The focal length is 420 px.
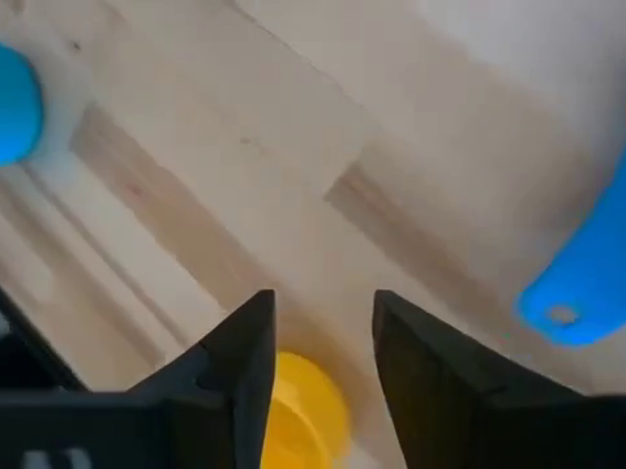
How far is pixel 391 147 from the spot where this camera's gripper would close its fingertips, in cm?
10.6

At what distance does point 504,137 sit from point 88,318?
0.913ft

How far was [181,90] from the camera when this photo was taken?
225mm

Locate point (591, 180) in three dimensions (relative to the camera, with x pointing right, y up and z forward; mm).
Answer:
(106, 21, 169)

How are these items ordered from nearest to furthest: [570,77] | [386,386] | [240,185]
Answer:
1. [386,386]
2. [570,77]
3. [240,185]

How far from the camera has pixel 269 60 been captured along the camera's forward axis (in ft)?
0.670

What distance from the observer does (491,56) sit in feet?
0.565

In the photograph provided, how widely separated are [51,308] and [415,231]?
267mm

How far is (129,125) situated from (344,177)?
13.4cm

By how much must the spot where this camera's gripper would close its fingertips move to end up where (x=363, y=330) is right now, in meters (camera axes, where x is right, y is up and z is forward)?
(0.021, -0.029, 0.106)

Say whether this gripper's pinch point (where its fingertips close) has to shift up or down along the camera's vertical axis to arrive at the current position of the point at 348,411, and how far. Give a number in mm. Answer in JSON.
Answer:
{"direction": "down", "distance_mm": 74}

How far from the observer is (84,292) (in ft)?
0.931

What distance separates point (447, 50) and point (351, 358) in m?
0.151

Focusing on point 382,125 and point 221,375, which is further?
point 382,125

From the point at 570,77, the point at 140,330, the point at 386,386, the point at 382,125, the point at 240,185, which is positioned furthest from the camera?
the point at 140,330

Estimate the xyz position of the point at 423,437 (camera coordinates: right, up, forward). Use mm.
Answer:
(20, -37, 78)

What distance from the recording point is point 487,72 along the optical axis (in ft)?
0.570

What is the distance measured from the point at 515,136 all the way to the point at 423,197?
0.043 meters

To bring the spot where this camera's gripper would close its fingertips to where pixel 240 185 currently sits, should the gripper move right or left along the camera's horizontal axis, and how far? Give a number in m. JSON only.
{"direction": "left", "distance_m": 0.042}

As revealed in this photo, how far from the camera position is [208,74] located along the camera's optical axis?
218 millimetres

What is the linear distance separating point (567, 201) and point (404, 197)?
0.206 feet

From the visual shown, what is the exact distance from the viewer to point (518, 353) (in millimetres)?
191

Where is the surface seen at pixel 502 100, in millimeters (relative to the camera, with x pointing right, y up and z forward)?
(75, 53, 174)

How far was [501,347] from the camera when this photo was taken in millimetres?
193

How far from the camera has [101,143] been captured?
0.252 m

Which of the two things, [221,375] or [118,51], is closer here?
[221,375]
